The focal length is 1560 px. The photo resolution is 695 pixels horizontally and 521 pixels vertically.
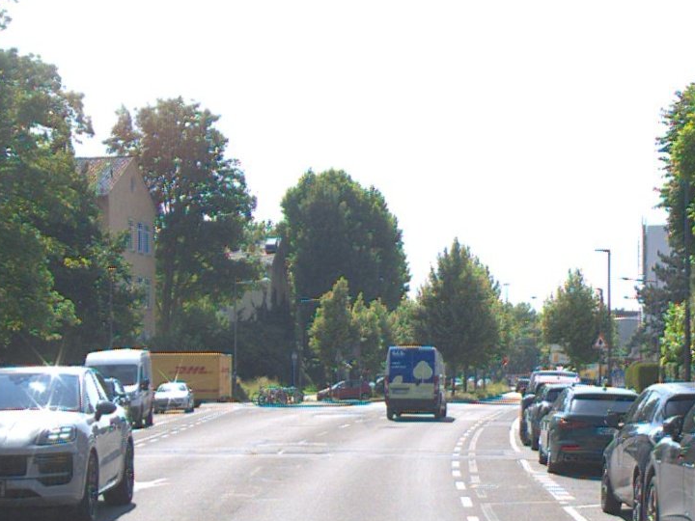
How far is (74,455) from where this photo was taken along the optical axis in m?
16.8

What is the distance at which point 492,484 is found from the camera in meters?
22.6

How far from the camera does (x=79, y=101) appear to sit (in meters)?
58.1

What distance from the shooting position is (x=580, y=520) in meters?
17.1

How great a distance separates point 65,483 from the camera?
16.6 m

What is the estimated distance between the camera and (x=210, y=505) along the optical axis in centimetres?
1901

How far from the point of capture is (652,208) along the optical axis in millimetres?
39849

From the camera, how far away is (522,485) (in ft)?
74.4

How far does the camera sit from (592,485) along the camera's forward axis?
74.8 ft
